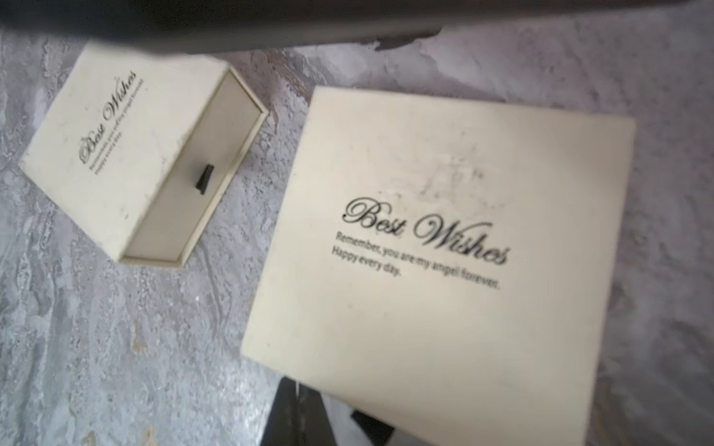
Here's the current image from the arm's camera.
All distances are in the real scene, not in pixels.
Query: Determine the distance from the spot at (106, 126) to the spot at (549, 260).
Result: Around 156 mm
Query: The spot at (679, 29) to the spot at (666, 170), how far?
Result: Around 44 mm
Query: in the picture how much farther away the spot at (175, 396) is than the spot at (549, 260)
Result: Around 34 mm
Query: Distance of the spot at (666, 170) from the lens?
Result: Around 114 mm
